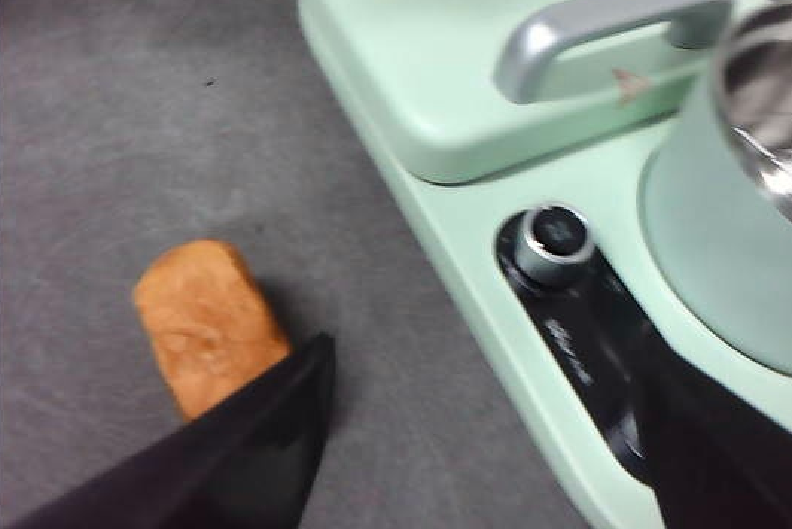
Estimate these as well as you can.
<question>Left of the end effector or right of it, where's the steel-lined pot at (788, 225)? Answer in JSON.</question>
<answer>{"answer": "right"}</answer>
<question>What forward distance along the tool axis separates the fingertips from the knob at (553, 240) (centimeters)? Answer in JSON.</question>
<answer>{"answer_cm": 16.0}</answer>
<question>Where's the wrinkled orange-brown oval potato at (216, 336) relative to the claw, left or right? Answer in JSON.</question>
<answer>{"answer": "left"}</answer>
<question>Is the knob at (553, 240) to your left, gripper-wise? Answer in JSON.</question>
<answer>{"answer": false}</answer>
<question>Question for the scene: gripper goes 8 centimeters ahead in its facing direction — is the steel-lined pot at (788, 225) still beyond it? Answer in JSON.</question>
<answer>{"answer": true}</answer>
